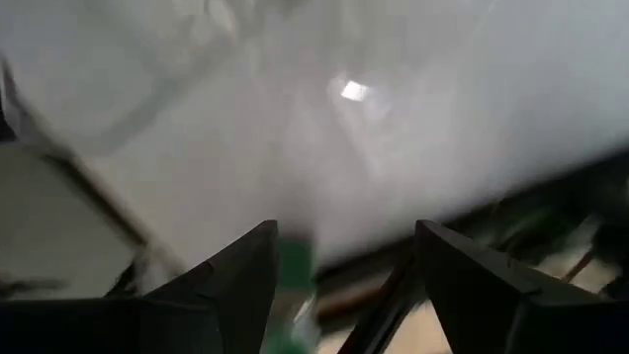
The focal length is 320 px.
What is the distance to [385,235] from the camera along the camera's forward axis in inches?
11.61

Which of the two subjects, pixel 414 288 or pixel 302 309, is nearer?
pixel 302 309

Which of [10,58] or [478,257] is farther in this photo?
[10,58]

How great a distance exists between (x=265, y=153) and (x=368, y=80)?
9.7 centimetres

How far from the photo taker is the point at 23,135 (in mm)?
254

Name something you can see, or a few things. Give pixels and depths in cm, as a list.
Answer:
- green-lidded jar (293,271): 24.5 cm

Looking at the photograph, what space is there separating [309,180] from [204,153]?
87 millimetres

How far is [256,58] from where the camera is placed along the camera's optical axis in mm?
226

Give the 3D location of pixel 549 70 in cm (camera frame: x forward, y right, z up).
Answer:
(22.8, 17.0, 7.7)

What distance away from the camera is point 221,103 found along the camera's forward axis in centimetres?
24.1

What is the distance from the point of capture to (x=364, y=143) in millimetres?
255

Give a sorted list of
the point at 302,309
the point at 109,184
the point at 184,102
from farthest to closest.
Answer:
the point at 109,184 > the point at 184,102 > the point at 302,309

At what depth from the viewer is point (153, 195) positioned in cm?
27.8

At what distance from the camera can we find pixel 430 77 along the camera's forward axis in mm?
231

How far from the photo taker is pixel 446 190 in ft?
0.896

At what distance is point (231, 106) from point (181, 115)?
0.130 feet

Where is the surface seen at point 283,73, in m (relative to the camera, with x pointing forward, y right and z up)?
(0.231, -0.022, 0.074)
